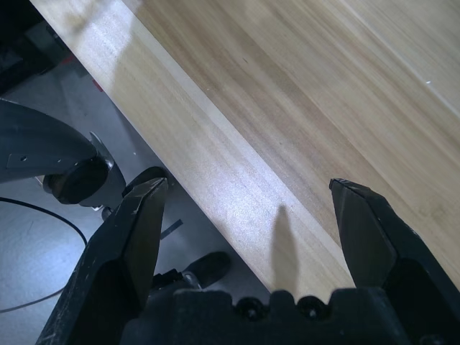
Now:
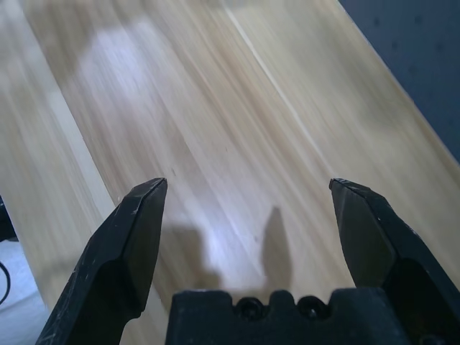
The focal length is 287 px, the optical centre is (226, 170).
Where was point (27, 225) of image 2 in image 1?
[144, 120]
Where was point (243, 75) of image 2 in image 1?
out of view
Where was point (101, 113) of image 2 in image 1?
[173, 24]
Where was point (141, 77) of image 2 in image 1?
out of view
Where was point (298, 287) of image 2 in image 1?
[373, 130]
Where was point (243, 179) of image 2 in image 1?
[306, 55]
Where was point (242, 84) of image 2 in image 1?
out of view
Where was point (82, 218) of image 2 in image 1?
[184, 108]
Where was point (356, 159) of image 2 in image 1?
[401, 21]
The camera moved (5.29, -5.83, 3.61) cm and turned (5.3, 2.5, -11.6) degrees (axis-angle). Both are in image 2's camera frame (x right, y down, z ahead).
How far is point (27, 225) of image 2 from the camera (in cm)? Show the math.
Same point in image 1: (144, 120)
Lens distortion: small
With the camera's turn undone = (144, 120) rotated by (-5.3, -2.5, 11.6) degrees = (141, 130)
Disparity in x = 141 - 27 = 114 px
Pixels from centre = 141 - 226 = -85 px
Depth = (focal length · move right - pixels from centre · move ahead) / disparity = (287 · 5.29 - (-85) · 3.61) / 114 = (1518.23 - (-306.85)) / 114 = 1825.08 / 114 = 16.0 cm
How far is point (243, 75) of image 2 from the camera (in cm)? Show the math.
Same point in image 1: out of view, so can't triangulate
Estimated depth ≈ 20.9 cm
